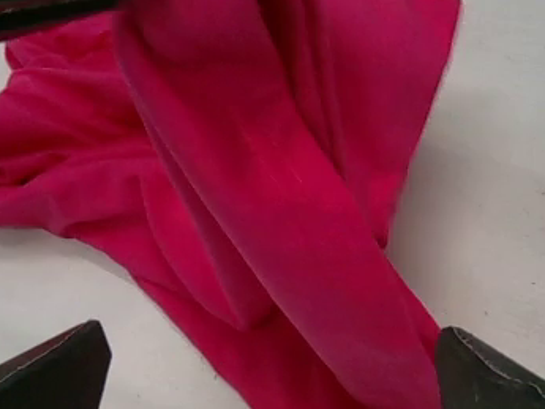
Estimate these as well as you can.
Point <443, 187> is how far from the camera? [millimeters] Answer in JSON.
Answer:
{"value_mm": 350}
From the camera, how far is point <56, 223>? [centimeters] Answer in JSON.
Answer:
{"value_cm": 40.5}
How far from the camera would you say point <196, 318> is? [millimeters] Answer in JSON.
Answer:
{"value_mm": 352}
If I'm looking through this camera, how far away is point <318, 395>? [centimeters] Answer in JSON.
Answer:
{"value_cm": 30.6}
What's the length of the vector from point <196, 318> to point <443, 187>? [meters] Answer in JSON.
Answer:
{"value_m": 0.159}
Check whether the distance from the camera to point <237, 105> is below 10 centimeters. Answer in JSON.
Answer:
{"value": false}
